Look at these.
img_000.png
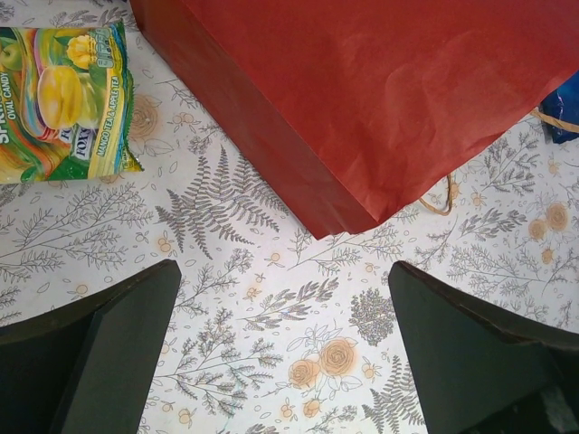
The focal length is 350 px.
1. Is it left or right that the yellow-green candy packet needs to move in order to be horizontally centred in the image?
right
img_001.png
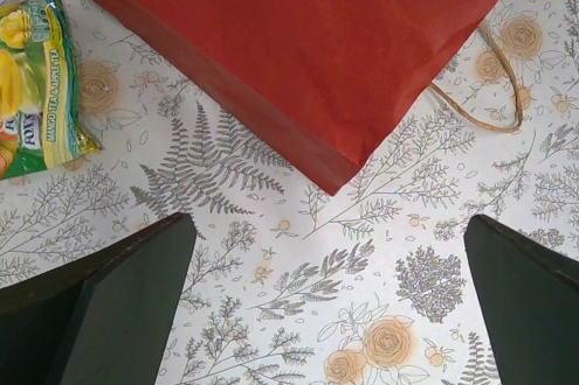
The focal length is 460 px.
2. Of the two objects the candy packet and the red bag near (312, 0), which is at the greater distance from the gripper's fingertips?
the candy packet
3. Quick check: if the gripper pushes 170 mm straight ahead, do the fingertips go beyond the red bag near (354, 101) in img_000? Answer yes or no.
yes
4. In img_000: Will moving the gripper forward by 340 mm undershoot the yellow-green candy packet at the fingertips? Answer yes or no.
no
